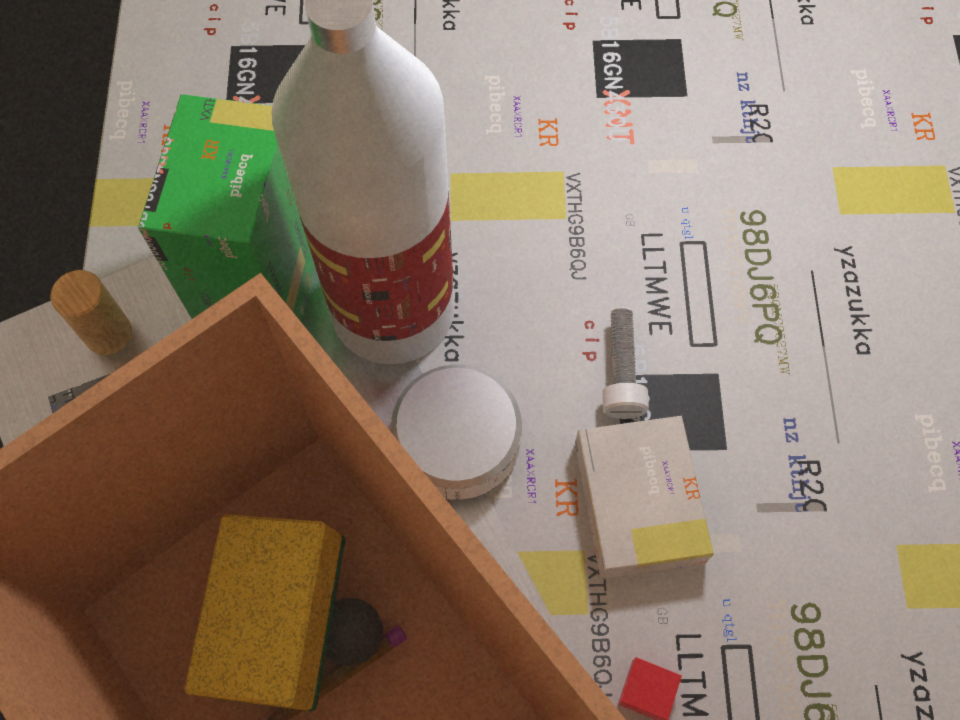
Q1. Give the depth of the bolt located at [624, 385] relative to the camera. I need it in centimetres. Return JSON.
A1. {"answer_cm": 70.7}

Q2. Give the depth of point [491, 408] relative to the camera. I need it in centimetres. Return JSON.
A2. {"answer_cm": 69.4}

Q3. Give the depth of the bottle located at [370, 182] relative to the camera. I need it in centimetres. Return JSON.
A3. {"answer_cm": 53.0}

